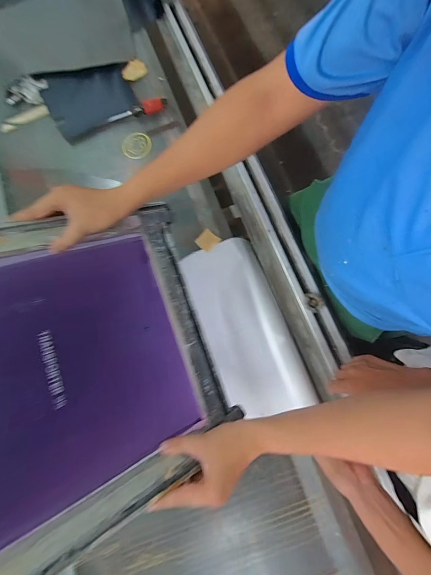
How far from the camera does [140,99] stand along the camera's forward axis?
0.742 metres

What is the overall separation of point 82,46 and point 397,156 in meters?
1.251

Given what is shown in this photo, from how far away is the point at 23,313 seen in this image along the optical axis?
1.203ft

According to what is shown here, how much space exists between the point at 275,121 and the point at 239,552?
2.555ft

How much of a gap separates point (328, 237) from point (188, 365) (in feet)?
0.942

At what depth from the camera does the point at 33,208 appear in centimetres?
35.0

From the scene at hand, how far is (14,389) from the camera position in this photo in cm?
35.2

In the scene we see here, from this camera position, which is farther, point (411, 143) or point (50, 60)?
point (50, 60)

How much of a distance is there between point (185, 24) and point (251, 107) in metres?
0.678

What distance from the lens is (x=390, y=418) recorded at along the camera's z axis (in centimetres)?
34.8

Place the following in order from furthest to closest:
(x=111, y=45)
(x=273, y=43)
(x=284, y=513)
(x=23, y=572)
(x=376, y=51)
(x=273, y=43), (x=111, y=45), (x=284, y=513), (x=23, y=572), (x=376, y=51)

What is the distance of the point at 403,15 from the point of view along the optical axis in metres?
0.169

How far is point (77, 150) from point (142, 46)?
0.359 meters

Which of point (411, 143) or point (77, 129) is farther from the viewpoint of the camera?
point (77, 129)

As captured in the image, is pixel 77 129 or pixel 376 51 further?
pixel 77 129

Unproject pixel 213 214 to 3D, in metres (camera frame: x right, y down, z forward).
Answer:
(-0.004, -0.196, 0.661)

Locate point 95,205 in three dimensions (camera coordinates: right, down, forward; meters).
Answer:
(-0.163, -0.117, 0.352)

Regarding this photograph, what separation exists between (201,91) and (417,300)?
73.9cm

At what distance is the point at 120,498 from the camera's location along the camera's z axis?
1.212ft

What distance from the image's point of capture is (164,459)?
0.399m

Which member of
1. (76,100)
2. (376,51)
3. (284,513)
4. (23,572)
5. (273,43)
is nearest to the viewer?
(376,51)

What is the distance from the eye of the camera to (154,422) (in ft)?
1.365

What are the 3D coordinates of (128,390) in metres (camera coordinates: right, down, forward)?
(-0.123, 0.138, 0.416)
